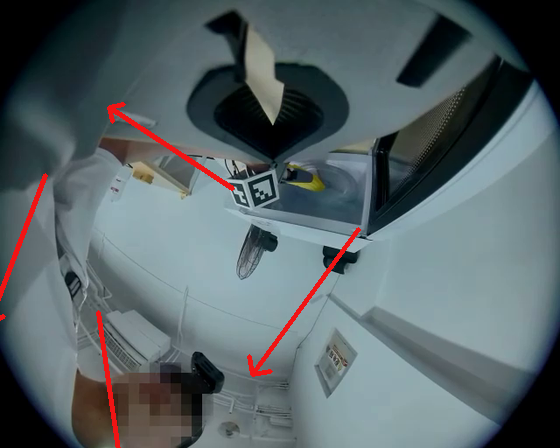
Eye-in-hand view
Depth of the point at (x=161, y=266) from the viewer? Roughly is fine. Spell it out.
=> One hundred fifty-seven centimetres.
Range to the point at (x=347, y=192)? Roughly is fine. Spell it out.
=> Forty-six centimetres.
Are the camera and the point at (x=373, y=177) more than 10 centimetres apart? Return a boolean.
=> True
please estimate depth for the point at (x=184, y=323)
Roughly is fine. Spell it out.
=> One hundred forty-five centimetres.
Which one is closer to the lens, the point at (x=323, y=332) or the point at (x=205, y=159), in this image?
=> The point at (x=323, y=332).
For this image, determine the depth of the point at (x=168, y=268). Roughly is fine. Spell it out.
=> One hundred fifty-seven centimetres.
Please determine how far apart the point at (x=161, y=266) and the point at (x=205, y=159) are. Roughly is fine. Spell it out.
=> One hundred seventy-nine centimetres.
